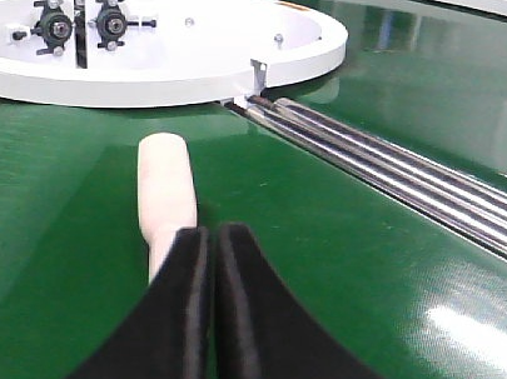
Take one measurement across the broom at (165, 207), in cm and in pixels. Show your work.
Actual span ≈ 3.8 cm
Edges: (138, 207), (197, 207)
Apparent span = 197 - 138 = 59 px
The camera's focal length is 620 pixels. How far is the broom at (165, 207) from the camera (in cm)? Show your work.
Distance = focal length × actual span / apparent span = 620 × 3.8 / 59 = 39.9 cm
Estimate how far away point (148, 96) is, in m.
0.691
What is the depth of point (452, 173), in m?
0.589
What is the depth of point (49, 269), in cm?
41.8
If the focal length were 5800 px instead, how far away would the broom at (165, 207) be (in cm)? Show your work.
Distance = focal length × actual span / apparent span = 5800 × 3.8 / 59 = 373.6 cm
